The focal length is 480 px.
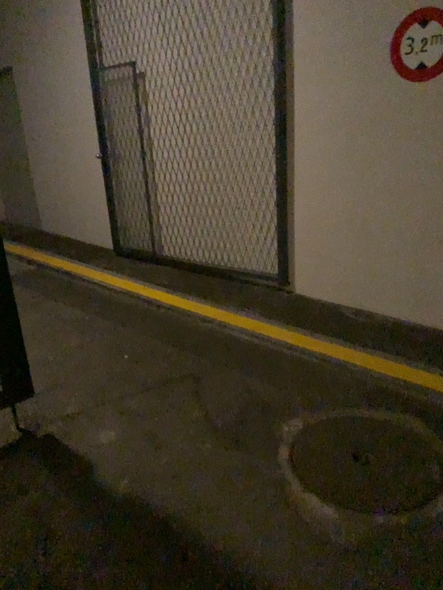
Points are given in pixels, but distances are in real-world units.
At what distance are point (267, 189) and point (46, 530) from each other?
2872mm

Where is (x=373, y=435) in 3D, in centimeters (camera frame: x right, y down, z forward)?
(73, 71, 232)

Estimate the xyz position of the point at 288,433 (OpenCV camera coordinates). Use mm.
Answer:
(332, 709, 2369)

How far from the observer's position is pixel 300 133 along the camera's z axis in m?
3.56

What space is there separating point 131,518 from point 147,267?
3.29 metres

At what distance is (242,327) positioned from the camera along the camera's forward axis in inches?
138

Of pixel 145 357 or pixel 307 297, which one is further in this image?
pixel 307 297

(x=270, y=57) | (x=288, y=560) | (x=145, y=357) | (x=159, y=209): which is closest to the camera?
(x=288, y=560)

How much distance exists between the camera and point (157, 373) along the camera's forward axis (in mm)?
3014

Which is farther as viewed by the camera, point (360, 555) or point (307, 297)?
point (307, 297)

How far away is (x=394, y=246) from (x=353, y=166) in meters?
0.63

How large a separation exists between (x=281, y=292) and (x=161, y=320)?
1.01 m

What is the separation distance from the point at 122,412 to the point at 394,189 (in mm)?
2208

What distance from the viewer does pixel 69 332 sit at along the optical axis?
145 inches

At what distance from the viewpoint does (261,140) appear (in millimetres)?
3822

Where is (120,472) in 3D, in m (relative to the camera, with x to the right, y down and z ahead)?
(-0.45, 0.83, 2.17)

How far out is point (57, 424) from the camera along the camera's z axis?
255 cm

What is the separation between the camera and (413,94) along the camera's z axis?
9.66 ft

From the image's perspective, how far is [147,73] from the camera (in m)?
4.52

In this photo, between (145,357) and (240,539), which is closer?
(240,539)

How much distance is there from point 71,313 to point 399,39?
3098 mm

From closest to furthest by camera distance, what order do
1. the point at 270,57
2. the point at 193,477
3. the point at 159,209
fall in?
the point at 193,477
the point at 270,57
the point at 159,209

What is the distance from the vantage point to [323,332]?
11.0 feet
